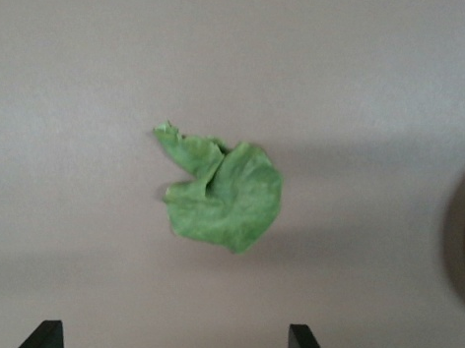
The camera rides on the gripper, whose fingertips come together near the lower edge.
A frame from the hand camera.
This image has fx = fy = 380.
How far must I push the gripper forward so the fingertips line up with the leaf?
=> 7.4 in.
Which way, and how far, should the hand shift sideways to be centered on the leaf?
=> 1.2 in right.
